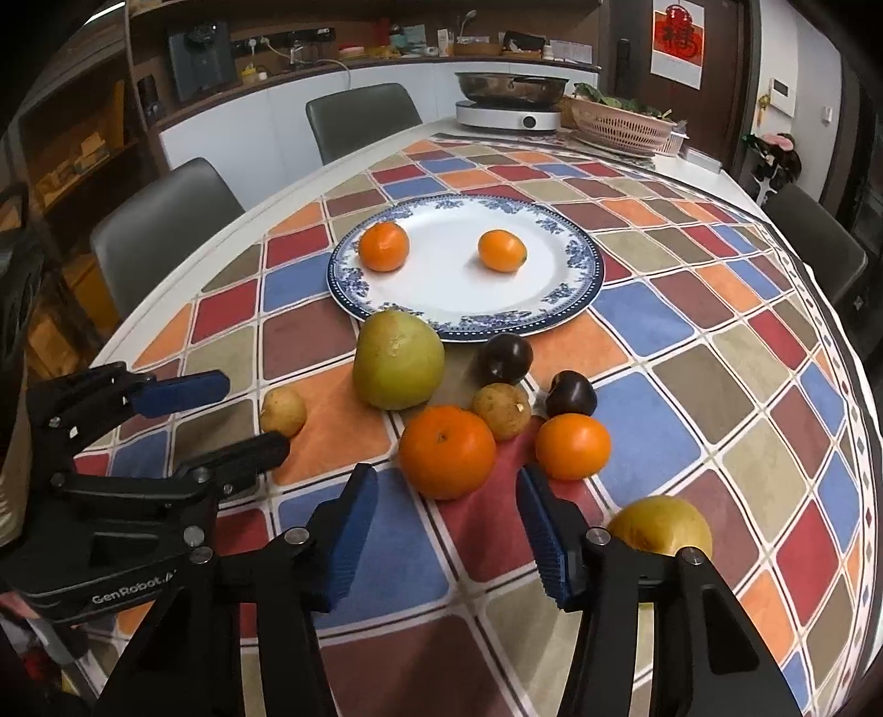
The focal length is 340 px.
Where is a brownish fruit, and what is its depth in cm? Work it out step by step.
Position in the image: (501, 404)
Edge pixels: (486, 386), (523, 430)
Span in the image = sqrt((523 - 486)^2 + (430 - 386)^2) = 57 px
Actual span: about 2.7 cm
Distance from the camera = focal length * actual span / span in the image = 340 * 2.7 / 57 = 16.1 cm
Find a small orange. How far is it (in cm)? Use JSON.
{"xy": [572, 442], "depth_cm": 13.6}
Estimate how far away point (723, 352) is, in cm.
19.3
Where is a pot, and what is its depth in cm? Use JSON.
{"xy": [485, 88], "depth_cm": 52.5}
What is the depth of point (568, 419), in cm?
14.2
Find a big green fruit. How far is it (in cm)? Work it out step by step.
Position in the image: (400, 354)
Edge pixels: (391, 409), (408, 313)
Span in the image = sqrt((408 - 391)^2 + (409 - 313)^2) = 97 px
Actual span: about 4.6 cm
Distance from the camera = focal length * actual span / span in the image = 340 * 4.6 / 97 = 16.1 cm
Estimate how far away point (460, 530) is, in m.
0.140
